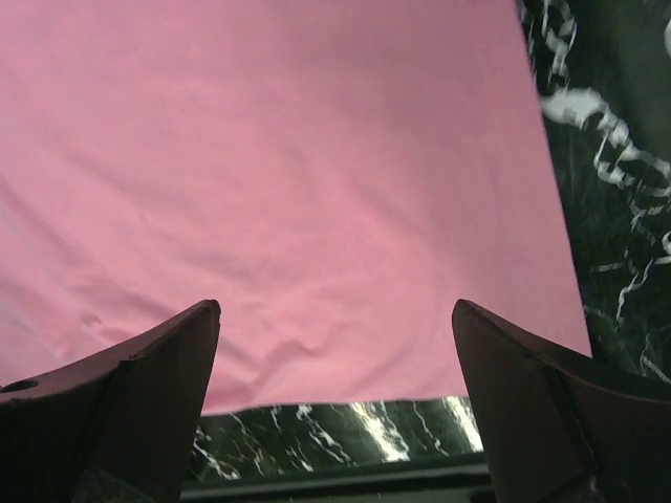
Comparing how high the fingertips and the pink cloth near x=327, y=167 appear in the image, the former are lower.
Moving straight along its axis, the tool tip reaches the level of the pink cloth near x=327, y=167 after 12 cm.
